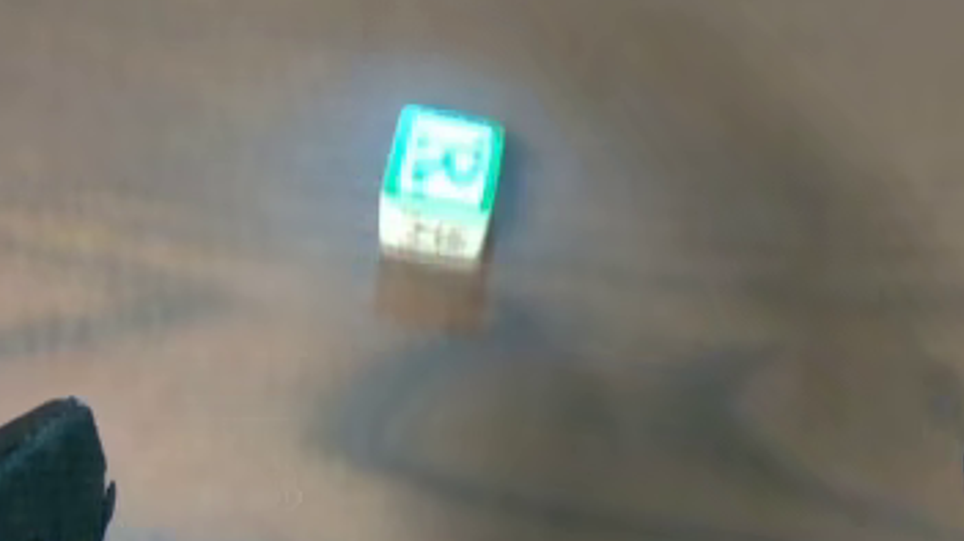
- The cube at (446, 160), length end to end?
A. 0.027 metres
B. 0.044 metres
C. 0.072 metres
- B.
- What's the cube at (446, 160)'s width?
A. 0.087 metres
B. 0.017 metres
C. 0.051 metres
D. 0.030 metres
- D.
